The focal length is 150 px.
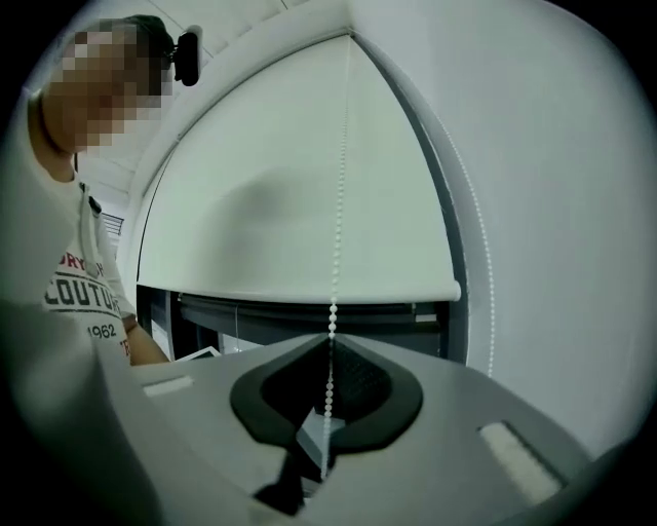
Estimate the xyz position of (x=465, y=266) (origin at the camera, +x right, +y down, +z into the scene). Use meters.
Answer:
(0.189, 0.009, 0.178)

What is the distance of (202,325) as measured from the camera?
408mm

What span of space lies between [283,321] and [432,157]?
0.420m

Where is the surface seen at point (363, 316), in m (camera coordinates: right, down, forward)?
(0.055, 0.095, 0.248)

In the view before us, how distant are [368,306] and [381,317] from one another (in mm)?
29

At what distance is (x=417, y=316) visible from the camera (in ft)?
0.721

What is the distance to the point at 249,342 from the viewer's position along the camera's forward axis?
35.2 cm

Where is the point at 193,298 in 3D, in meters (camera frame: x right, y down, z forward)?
(-0.476, 0.131, 0.426)

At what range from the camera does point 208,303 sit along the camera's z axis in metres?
0.392

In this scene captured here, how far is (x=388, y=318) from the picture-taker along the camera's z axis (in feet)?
0.773

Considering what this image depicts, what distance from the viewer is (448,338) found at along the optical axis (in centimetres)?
17.8

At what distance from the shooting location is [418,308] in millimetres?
220

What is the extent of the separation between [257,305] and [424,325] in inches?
13.22

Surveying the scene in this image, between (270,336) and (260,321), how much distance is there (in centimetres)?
4.2

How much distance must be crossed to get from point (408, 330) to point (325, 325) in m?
0.143

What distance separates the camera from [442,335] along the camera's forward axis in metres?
0.201

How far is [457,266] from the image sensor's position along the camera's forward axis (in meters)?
0.184
